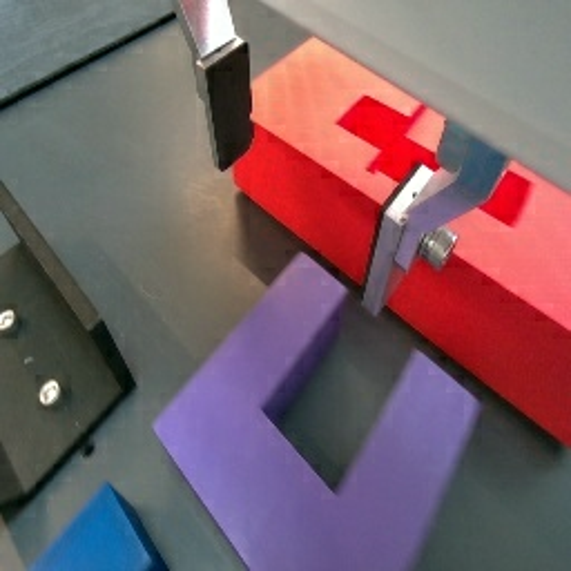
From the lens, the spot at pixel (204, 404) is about 0.149 meters away.
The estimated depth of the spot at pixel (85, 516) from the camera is 0.128 meters.
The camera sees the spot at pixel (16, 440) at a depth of 0.165 meters.
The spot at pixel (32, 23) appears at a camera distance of 0.323 meters.
